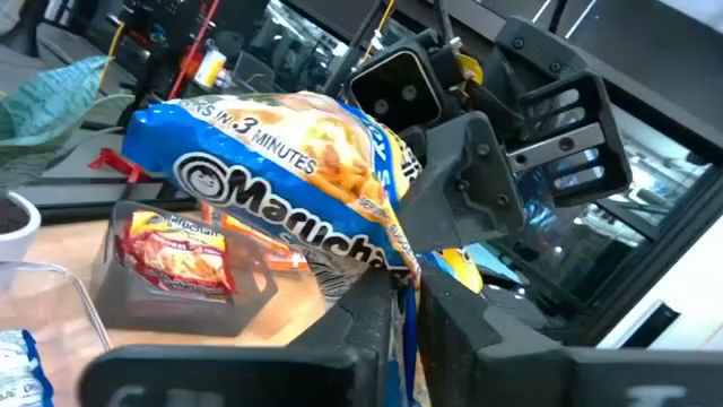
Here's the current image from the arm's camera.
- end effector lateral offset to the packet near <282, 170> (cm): left by 3.1
